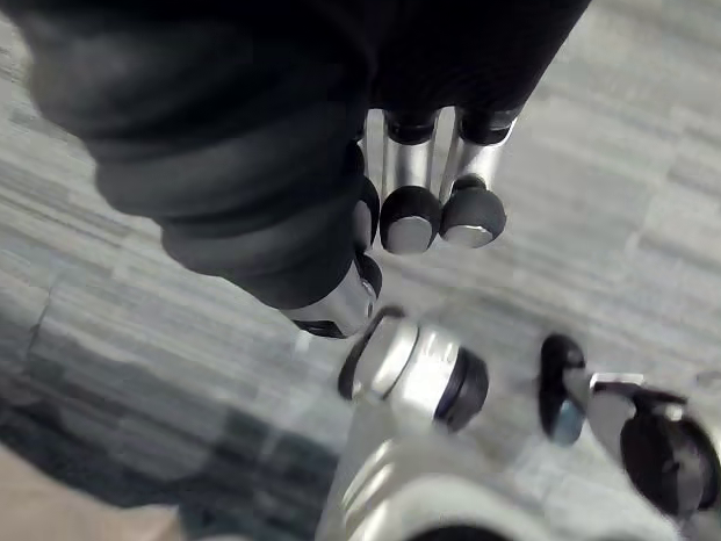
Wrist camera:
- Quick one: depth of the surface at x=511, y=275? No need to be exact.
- 604 millimeters.
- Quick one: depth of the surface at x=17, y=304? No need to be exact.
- 697 millimeters.
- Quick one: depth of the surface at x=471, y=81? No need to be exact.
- 80 millimeters.
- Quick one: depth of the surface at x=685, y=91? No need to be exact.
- 579 millimeters.
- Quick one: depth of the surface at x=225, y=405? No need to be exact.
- 652 millimeters.
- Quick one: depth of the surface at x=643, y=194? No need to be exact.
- 584 millimeters.
